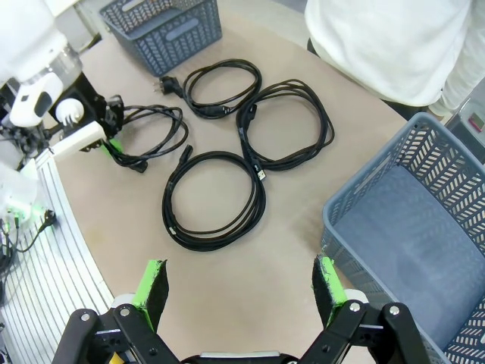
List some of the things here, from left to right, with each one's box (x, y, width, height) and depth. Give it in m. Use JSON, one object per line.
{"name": "blue plastic basket", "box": [100, 0, 122, 77], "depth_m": 0.485}
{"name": "blue plastic basket", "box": [323, 114, 162, 250], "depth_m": 0.366}

